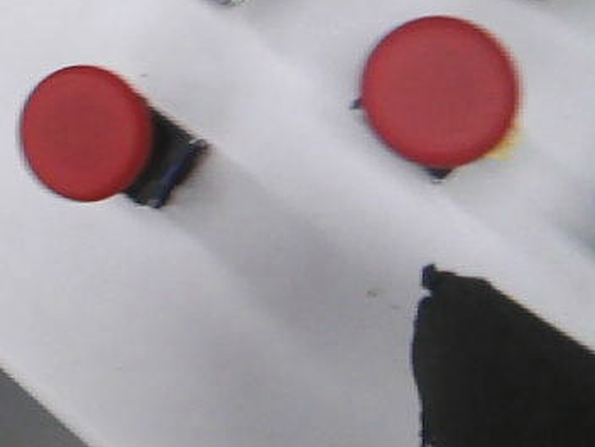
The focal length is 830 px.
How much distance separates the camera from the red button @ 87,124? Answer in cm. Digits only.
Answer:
22.6
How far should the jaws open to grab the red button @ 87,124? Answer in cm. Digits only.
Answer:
3.7
